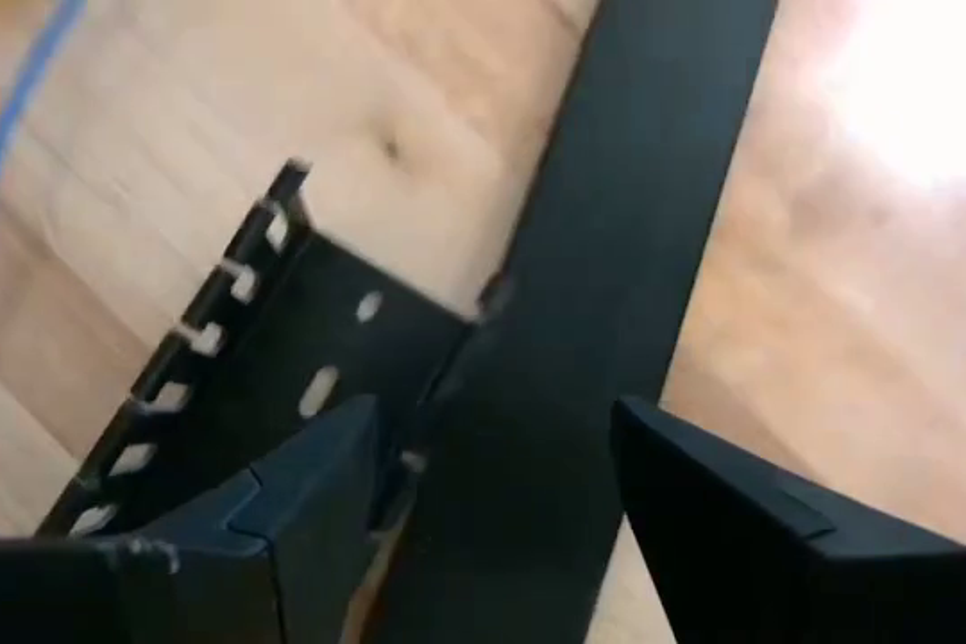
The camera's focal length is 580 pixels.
After mirroring the image left-to-right, would the toothed channel at x=258, y=383 sit to the left or right of the flat black bar at x=625, y=253?
(A) right
(B) left
A
Turned a quarter turn clockwise, would the flat black bar at x=625, y=253 sit above the toothed channel at x=258, y=383 in the picture?
(A) no
(B) yes
A
